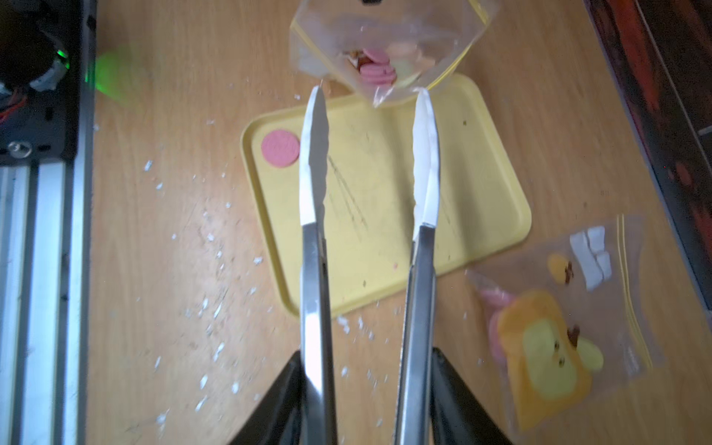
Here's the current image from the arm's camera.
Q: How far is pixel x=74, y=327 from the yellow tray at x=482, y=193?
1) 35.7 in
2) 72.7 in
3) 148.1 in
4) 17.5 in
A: 4)
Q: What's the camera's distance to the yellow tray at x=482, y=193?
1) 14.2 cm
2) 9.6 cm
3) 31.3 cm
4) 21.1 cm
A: 3)
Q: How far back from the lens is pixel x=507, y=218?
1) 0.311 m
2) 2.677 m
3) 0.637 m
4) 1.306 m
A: 1)
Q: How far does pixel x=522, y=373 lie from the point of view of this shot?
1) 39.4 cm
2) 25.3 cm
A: 2)
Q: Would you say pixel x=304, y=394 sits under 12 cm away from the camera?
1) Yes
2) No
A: 1)
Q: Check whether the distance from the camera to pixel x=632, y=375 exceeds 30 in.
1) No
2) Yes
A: 1)
